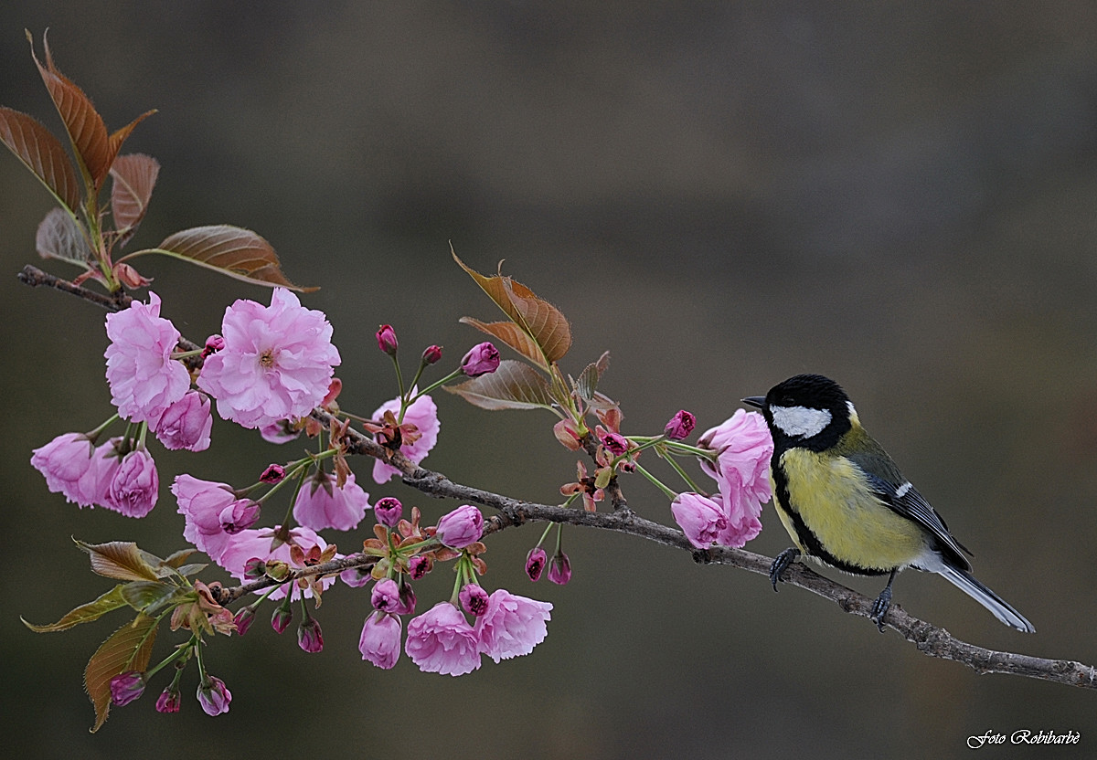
A ruler laid along the great tit would read about 133 mm.
The estimated width of the great tit is 63 mm.
